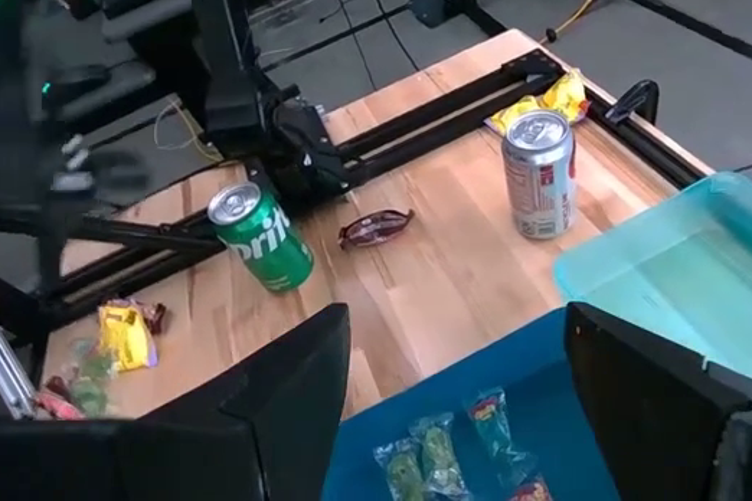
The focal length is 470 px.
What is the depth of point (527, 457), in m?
0.362
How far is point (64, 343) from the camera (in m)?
0.561
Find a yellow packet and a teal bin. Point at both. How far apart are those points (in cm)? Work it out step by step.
Yellow packet: pixel (127, 341), depth ≈ 51.0 cm
Teal bin: pixel (719, 269), depth ≈ 41.9 cm
Gap across the image ≈ 59.8 cm
Depth gap = 51.0 - 41.9 = 9.1 cm
Total distance = sqrt(gap across the image^2 + depth gap^2) = sqrt(59.8^2 + 9.1^2) = 60.5 cm
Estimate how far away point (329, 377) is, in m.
0.087
